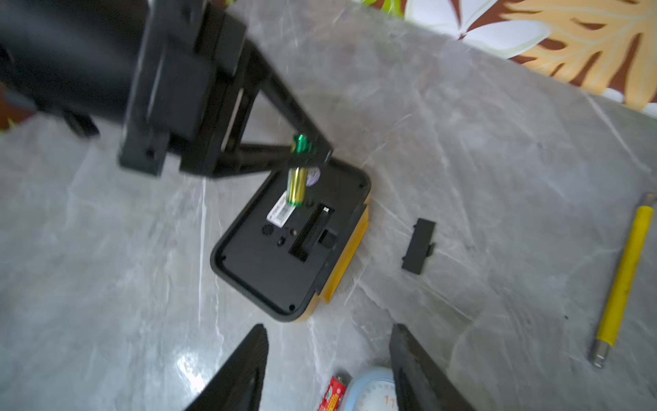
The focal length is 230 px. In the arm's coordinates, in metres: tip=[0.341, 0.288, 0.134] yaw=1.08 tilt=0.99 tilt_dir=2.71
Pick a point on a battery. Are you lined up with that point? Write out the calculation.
Battery: pixel (296, 184)
Going straight down, the gripper lands at: (339, 342)
Error right in the picture: about -0.025 m
Error up in the picture: about 0.092 m
Picture right, in the arm's axes = (cos(yaw), sin(yaw)) = (cos(1.08), sin(1.08)) = (0.471, 0.882)
Picture up, in the arm's axes = (-sin(yaw), cos(yaw)) = (-0.882, 0.471)
Move = error right * picture right + error up * picture up = -0.025 * (0.471, 0.882) + 0.092 * (-0.882, 0.471) = (-0.093, 0.021) m
New position = tip + move = (0.341, 0.288) + (-0.093, 0.021) = (0.248, 0.309) m
Distance to move = sqrt((-0.093)^2 + 0.021^2) = 0.095 m
Lined up (within 0.02 m)? 0.095 >= 0.02, so no
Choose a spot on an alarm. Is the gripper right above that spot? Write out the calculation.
Alarm: pixel (259, 270)
Going straight down, the gripper lands at: (339, 342)
Error right in the picture: about -0.067 m
Error up in the picture: about 0.049 m
Picture right, in the arm's axes = (cos(yaw), sin(yaw)) = (cos(1.08), sin(1.08)) = (0.471, 0.882)
Picture up, in the arm's axes = (-sin(yaw), cos(yaw)) = (-0.882, 0.471)
Move = error right * picture right + error up * picture up = -0.067 * (0.471, 0.882) + 0.049 * (-0.882, 0.471) = (-0.075, -0.036) m
New position = tip + move = (0.341, 0.288) + (-0.075, -0.036) = (0.266, 0.252) m
Distance to move = sqrt((-0.075)^2 + (-0.036)^2) = 0.083 m
Lined up (within 0.02 m)? 0.083 >= 0.02, so no
